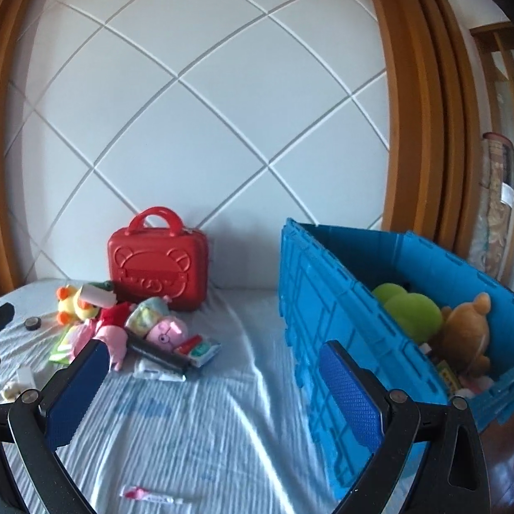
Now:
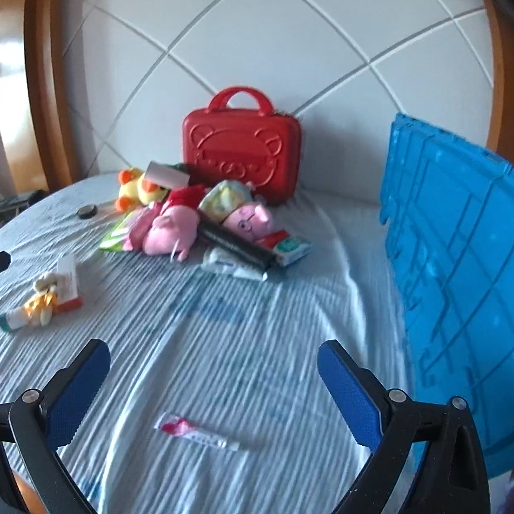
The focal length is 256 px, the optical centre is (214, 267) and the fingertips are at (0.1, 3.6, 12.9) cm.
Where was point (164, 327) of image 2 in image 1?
[112, 425]
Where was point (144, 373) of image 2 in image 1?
[104, 458]
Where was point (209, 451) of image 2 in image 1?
[162, 506]
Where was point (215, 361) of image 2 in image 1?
[155, 445]
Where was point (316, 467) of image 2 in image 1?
[246, 508]
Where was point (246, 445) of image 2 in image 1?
[188, 499]
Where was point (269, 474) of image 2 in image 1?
out of view
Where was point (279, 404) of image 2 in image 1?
[208, 469]
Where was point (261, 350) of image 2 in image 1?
[188, 434]
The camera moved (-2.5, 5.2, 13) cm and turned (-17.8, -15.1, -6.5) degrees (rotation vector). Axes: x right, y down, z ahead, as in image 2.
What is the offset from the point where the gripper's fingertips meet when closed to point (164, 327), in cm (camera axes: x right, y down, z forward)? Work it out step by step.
Match in image 1: (112, 425)
Lens distortion: too large to triangulate
Depth by eye: about 36.2 cm
Right of the camera: about -7.3 cm
Down from the camera: about 8.8 cm
Offset = (right, down, depth) - fingertips = (-7.3, 8.8, 36.2) - (0.1, 3.6, 12.9) = (-7.4, 5.2, 23.3) cm
Would closing now pinch that exact spot? no
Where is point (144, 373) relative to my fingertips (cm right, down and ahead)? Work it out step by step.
Match in image 1: (104, 458)
Lens distortion: too large to triangulate
Depth by eye: about 30.4 cm
Right of the camera: about -9.0 cm
Down from the camera: about 13.8 cm
Offset = (right, down, depth) - fingertips = (-9.0, 13.8, 30.4) - (0.1, 3.6, 12.9) = (-9.1, 10.2, 17.5) cm
Would closing now pinch that exact spot? no
